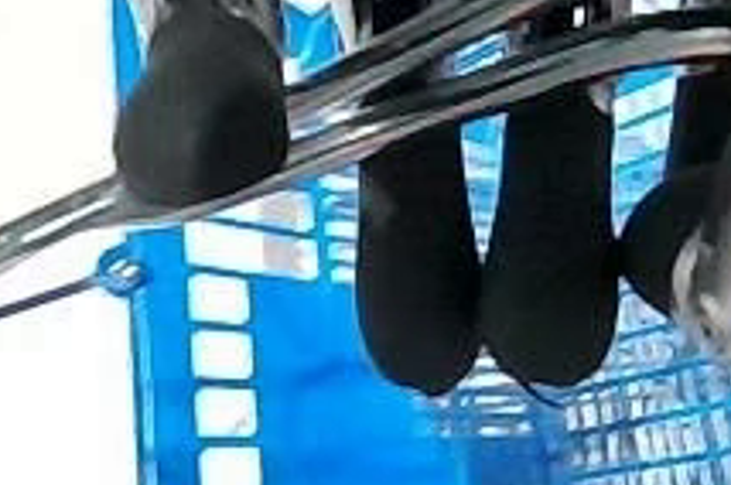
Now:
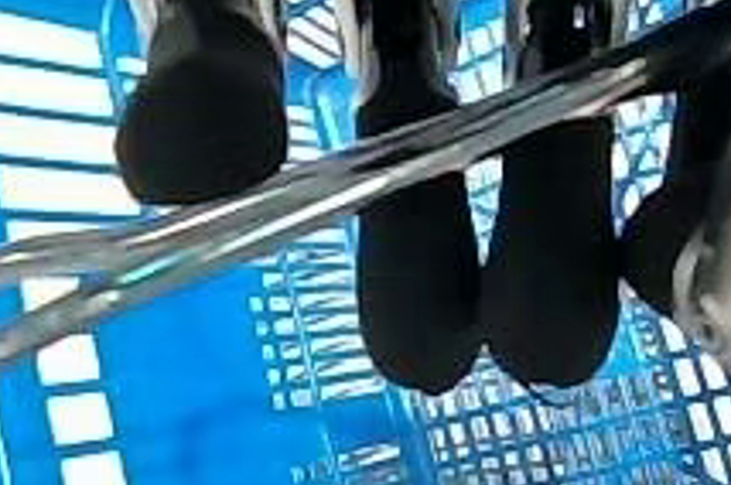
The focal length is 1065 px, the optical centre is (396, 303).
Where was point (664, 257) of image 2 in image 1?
on the gripper
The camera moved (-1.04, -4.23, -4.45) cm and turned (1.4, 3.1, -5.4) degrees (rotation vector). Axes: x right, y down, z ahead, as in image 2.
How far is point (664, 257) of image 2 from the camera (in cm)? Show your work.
In image 1: it moves with the camera, so can't triangulate
Estimated depth ≈ 12.4 cm
